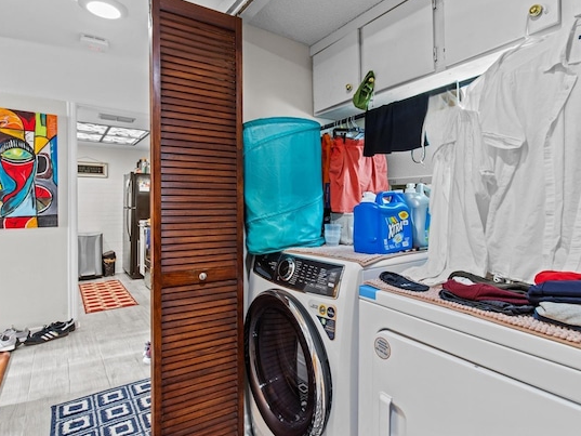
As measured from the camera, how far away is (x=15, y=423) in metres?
2.05

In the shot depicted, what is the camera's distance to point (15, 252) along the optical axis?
134 inches

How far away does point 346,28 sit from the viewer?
196 cm

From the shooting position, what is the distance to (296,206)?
172 centimetres

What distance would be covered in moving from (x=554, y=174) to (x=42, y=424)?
2911 mm

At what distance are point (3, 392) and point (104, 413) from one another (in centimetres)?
89

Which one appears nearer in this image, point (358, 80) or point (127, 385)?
point (358, 80)

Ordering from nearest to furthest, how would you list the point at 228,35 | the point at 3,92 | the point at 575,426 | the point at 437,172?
1. the point at 575,426
2. the point at 437,172
3. the point at 228,35
4. the point at 3,92

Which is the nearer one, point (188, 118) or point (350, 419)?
point (350, 419)

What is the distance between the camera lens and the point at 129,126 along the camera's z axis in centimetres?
467

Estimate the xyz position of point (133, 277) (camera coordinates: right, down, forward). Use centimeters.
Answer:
(-280, 106, 602)

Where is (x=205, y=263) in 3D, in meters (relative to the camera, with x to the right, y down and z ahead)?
(-0.42, 0.22, 1.64)

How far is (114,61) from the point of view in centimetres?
291

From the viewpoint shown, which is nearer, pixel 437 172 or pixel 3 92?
pixel 437 172

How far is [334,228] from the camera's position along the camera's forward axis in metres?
1.87

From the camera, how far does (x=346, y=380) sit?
4.01 ft

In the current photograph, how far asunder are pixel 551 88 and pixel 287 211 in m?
1.15

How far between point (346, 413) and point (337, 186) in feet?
3.94

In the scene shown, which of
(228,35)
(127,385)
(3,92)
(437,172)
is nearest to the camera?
(437,172)

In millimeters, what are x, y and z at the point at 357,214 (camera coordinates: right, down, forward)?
(318, -16, 1576)

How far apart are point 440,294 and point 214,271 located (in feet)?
3.46

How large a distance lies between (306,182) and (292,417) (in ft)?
3.69

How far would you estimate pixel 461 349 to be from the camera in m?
0.87
